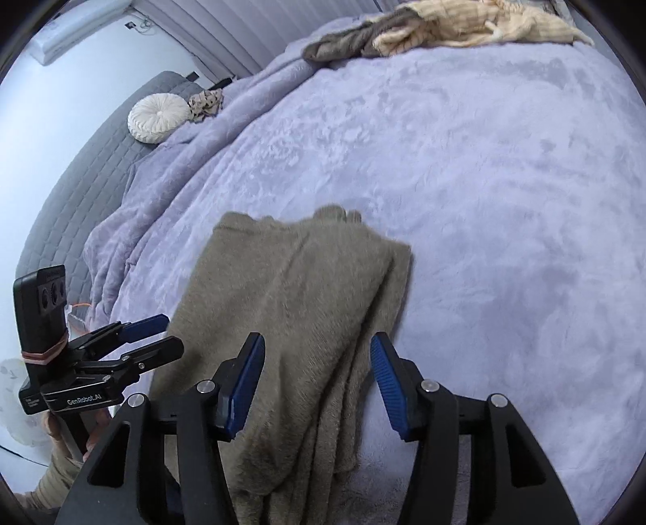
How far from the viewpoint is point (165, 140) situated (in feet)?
3.199

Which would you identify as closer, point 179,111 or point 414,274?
point 414,274

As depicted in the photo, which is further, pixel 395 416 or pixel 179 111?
pixel 179 111

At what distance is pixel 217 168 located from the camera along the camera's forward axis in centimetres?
49.0

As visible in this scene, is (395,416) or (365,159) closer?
(395,416)

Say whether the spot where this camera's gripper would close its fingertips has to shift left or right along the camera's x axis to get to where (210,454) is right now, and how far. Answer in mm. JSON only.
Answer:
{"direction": "left", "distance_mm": 28}

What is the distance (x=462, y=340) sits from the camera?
129mm

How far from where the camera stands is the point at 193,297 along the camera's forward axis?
0.219 meters

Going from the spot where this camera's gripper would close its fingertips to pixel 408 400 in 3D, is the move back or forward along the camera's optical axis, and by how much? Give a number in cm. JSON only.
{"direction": "back", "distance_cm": 6.0}

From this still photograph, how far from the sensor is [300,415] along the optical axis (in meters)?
0.128

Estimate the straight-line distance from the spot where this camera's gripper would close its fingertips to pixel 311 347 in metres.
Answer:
0.015

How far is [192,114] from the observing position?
3.010 feet

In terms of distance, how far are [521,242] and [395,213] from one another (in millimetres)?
110

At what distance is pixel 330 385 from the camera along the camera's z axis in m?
0.139

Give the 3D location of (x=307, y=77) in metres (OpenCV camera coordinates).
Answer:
(-0.024, -0.555, 0.533)

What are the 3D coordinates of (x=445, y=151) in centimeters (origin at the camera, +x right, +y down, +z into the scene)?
(13.1, -12.6, 20.3)

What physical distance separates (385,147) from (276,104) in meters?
0.439

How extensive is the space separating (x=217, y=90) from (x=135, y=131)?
521mm

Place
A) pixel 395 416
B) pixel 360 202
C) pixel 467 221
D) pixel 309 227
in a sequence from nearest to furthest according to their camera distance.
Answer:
1. pixel 395 416
2. pixel 467 221
3. pixel 309 227
4. pixel 360 202

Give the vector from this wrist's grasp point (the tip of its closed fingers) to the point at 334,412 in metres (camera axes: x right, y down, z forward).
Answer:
(0.010, 0.044, 0.003)

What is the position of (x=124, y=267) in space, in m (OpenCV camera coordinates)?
(-0.529, -0.024, 0.537)

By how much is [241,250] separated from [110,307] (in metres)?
0.604

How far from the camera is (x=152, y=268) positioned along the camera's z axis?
17.69 inches

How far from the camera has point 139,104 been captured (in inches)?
33.15

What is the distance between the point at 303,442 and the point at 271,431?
21 mm

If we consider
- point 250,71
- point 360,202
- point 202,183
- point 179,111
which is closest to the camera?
point 360,202
